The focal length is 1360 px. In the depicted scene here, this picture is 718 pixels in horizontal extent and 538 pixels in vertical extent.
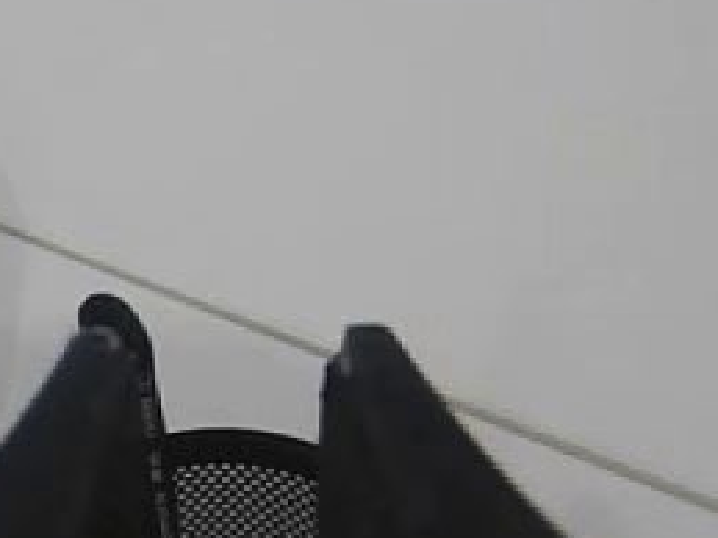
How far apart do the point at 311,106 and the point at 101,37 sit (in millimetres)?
79

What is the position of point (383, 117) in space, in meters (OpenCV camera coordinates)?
(0.008, -0.048, 0.432)

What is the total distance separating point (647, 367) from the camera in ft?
1.227

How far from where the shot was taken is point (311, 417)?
14.11 inches

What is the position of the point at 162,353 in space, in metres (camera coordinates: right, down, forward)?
(-0.053, 0.023, 0.370)

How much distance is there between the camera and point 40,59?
0.443 metres

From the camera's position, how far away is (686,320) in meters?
0.385

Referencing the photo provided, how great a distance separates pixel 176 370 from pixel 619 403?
11.5 centimetres

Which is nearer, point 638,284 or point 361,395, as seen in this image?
point 361,395

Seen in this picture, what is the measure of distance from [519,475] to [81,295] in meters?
0.128

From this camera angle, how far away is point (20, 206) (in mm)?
402

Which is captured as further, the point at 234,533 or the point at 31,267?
the point at 31,267

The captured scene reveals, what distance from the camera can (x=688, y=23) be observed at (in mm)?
466

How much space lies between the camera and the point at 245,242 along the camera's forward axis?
1.299ft

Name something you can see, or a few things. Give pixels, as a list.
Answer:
- pen (123, 328)

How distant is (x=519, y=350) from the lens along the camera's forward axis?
14.79 inches

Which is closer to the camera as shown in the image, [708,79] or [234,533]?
[234,533]

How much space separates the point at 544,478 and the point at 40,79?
206mm
